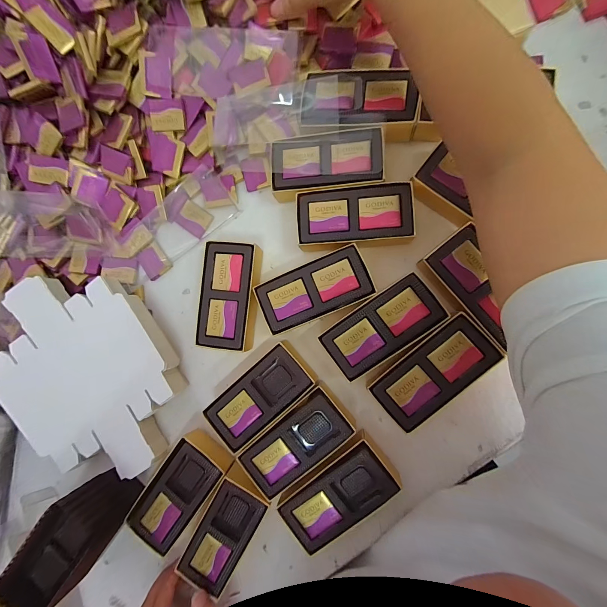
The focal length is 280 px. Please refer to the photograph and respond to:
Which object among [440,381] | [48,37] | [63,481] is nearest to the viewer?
[440,381]

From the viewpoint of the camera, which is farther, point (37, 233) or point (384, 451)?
point (37, 233)

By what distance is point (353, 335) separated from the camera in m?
0.270

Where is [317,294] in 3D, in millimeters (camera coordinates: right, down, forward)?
(14, -9, 278)

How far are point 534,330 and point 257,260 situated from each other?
0.234 m

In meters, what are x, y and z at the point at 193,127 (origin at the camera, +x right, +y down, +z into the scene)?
(-0.125, -0.199, 0.313)

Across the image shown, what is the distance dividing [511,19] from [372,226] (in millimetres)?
219

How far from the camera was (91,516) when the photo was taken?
0.269 meters

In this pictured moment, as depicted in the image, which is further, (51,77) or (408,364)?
(51,77)

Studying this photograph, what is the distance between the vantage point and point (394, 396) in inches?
10.27

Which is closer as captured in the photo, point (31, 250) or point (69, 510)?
point (69, 510)

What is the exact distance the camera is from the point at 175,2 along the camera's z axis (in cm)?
29.0

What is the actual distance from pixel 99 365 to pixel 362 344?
0.308m

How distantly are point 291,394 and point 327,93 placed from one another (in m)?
0.308

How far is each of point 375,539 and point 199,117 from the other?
49.6 centimetres

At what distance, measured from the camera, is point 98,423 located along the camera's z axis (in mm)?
322

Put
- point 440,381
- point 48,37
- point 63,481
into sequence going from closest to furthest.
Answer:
point 440,381 < point 48,37 < point 63,481

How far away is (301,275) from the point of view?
28.2cm

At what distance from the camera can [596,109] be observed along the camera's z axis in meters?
0.269

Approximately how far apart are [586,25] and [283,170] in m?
0.332

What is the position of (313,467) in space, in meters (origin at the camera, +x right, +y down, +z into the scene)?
(0.010, 0.161, 0.271)

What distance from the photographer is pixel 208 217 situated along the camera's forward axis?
1.087 ft

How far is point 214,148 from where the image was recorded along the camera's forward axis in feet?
1.032
